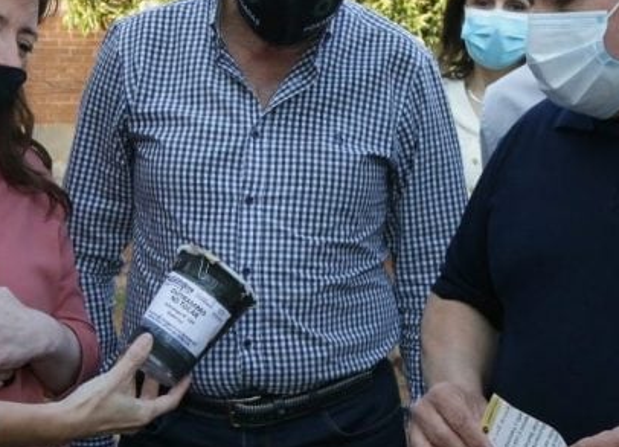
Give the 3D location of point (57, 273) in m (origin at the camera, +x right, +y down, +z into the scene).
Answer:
(-0.57, 0.11, 2.80)

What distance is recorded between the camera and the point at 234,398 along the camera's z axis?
9.33 ft

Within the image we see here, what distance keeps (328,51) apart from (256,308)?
2.12 feet

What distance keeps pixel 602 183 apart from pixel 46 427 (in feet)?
3.49

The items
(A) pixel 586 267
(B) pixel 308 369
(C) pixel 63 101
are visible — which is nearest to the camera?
(A) pixel 586 267

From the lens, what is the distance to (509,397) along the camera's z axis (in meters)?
2.32

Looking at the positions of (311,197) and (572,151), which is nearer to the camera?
(572,151)

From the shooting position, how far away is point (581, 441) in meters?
1.99

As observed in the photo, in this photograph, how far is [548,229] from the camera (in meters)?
2.28

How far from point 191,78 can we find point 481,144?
1328 mm

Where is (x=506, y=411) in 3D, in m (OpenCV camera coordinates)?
(0.34, 0.33, 2.22)

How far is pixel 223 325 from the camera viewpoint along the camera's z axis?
2476 millimetres

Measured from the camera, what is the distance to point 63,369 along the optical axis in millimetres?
2740

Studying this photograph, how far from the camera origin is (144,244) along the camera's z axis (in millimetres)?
3011

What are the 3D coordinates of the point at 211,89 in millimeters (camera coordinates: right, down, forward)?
(-233, -318, 2943)

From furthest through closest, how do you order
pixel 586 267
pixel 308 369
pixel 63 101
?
pixel 63 101, pixel 308 369, pixel 586 267

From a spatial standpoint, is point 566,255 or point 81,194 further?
point 81,194

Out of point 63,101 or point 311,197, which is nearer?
point 311,197

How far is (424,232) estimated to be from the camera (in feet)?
10.1

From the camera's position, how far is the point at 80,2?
14253mm

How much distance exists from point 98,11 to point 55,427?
1267cm

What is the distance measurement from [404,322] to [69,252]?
87 centimetres

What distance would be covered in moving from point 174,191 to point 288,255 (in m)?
0.31
